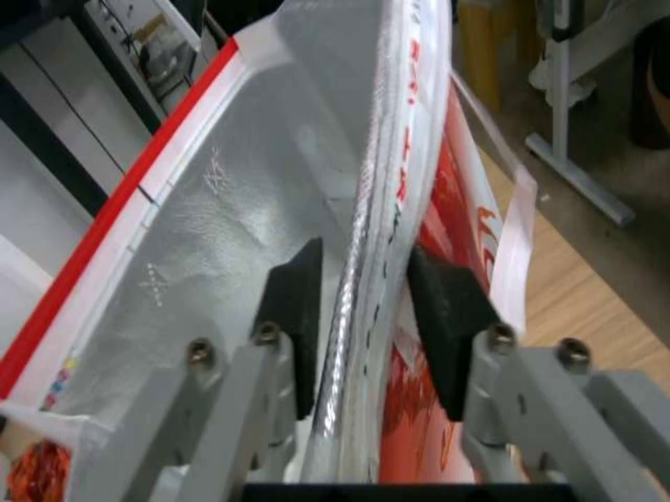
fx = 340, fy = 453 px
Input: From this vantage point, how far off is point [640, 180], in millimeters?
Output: 1180
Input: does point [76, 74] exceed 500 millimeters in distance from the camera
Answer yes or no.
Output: yes
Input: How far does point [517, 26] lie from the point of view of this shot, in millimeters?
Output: 1581
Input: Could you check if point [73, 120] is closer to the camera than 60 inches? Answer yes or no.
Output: yes
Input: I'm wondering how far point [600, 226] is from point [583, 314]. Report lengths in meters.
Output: 1.067
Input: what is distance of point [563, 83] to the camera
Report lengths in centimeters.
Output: 114.0
